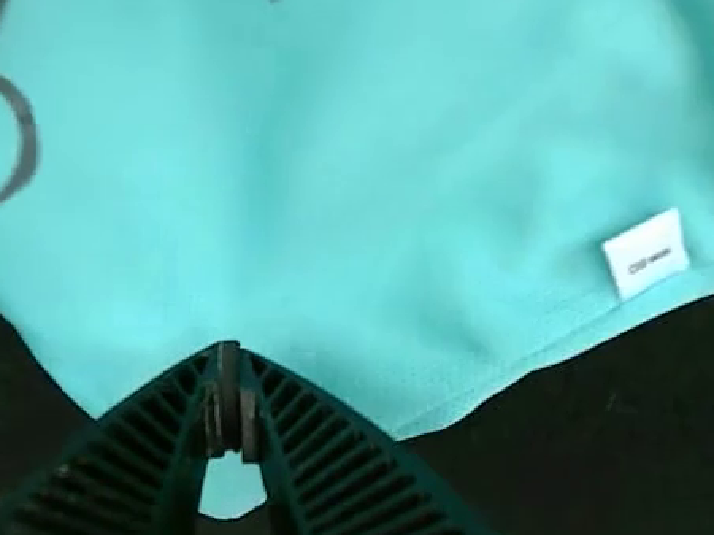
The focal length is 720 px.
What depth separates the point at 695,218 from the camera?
0.516ft

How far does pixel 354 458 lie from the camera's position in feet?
0.327

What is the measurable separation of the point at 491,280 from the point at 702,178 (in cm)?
4.7

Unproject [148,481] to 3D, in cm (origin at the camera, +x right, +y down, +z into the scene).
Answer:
(-2.8, 2.9, 9.5)

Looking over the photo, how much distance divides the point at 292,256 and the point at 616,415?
0.286 ft

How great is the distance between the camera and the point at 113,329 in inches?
6.13

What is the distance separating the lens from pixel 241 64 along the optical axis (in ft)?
0.456

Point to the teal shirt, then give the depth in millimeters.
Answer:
(332, 134), 144 millimeters

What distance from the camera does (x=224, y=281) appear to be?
0.155m

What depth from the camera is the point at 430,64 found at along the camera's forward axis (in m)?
0.141

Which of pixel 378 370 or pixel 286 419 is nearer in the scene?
pixel 286 419

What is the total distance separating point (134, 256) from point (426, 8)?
0.077 m

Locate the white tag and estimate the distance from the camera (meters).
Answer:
[644, 254], 0.159 meters

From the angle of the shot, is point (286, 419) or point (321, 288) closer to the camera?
point (286, 419)

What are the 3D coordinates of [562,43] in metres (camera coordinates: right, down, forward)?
(0.039, -0.043, 0.143)

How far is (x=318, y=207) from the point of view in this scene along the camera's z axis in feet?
0.492

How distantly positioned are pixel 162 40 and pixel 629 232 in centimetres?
10.3

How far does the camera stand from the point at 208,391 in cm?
11.5
